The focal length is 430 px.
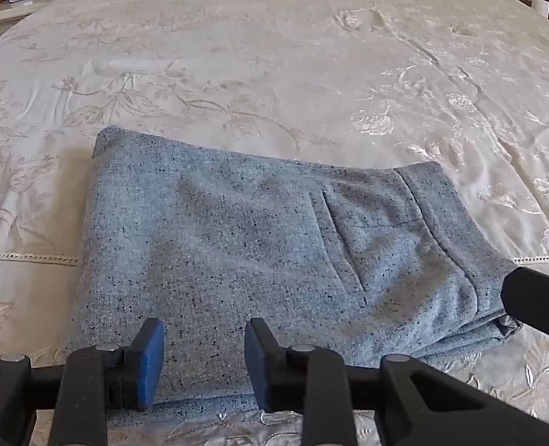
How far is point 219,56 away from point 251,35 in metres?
0.150

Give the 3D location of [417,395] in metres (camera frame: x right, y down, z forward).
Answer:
(0.030, 0.034, 0.079)

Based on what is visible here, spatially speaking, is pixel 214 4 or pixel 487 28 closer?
pixel 214 4

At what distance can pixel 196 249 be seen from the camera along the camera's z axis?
10.74 inches

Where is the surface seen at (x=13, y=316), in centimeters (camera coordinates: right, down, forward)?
(-17.6, 6.5, 25.3)

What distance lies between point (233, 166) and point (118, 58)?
0.366 metres

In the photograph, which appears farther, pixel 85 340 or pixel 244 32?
pixel 244 32

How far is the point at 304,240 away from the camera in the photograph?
0.935ft

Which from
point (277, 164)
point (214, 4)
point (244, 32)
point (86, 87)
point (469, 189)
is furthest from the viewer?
point (214, 4)

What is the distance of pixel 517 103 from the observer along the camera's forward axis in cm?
61.3

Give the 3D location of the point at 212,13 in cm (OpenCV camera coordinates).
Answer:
(-12.1, -45.1, 85.3)

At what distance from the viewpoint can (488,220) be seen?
1.246 feet

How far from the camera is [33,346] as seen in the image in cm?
23.9

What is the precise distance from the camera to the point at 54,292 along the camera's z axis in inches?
10.79

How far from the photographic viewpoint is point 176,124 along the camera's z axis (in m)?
0.455

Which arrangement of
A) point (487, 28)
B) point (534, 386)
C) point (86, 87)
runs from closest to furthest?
point (534, 386), point (86, 87), point (487, 28)

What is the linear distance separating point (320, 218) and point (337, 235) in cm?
1.8

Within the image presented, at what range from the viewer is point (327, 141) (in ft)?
1.479

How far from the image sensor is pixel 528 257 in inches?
13.62

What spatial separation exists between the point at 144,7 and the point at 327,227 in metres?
0.855

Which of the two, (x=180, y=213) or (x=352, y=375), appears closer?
(x=352, y=375)

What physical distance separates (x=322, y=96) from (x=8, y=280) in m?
0.419

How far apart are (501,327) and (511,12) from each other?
1.430 meters
